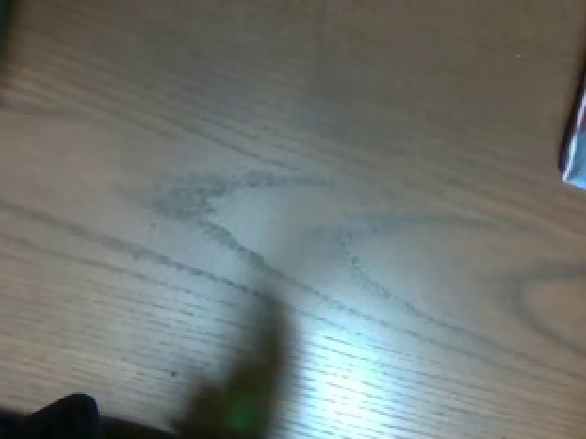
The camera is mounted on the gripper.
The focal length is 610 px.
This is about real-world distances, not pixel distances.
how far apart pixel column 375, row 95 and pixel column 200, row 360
19.7cm
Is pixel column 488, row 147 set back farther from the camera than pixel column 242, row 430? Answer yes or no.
no
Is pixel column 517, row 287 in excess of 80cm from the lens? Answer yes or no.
no
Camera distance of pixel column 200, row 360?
39.8cm
